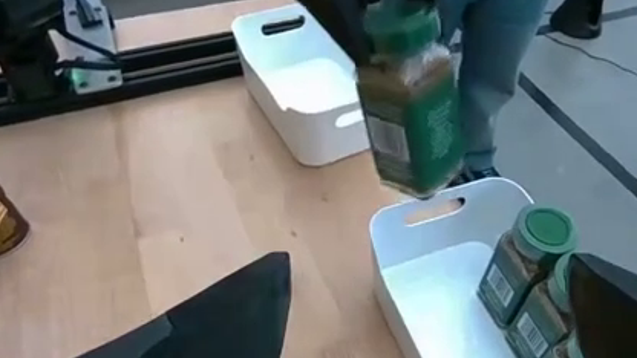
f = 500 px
Would you agree or disagree that, from the camera's view, the green-lidded spice jar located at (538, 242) is not on the gripper's left?
Answer:
agree
Would the green-lidded spice jar survive a crop that discards the left half of the image?
Answer:
yes
